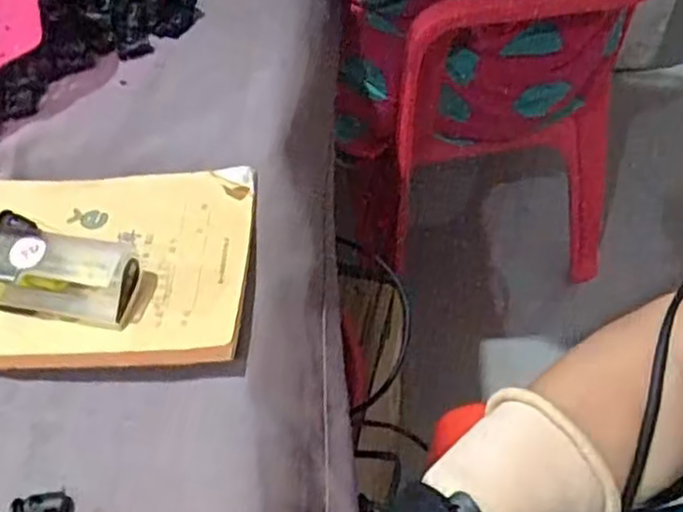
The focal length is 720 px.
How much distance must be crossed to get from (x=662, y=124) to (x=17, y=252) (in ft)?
4.60

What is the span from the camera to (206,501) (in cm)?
36.5

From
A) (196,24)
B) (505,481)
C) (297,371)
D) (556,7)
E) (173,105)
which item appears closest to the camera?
(505,481)

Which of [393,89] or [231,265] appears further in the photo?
[393,89]

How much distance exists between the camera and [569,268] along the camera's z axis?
3.835 feet

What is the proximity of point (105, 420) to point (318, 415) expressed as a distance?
4.77 inches

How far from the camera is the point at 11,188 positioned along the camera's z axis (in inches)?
18.84

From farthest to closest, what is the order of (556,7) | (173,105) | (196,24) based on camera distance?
(556,7) → (196,24) → (173,105)

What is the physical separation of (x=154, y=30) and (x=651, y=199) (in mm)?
1252

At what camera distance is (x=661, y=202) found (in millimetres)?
1551

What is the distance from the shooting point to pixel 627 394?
1.101 feet

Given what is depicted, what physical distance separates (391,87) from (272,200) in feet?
0.98

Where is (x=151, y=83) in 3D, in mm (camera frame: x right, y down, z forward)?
(-144, -130, 532)

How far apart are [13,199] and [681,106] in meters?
1.40

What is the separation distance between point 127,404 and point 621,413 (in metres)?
0.25

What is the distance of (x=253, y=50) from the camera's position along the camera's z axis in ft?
1.77

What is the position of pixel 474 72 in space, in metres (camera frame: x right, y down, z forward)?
(0.133, -0.185, 0.727)

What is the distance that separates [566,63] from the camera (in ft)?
2.46

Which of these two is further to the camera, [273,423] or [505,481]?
[273,423]

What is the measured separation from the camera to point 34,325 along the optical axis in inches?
16.42

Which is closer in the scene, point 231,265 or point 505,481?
point 505,481

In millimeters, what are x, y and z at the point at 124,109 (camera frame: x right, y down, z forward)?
(-160, -108, 520)

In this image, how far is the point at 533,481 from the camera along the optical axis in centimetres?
31.8
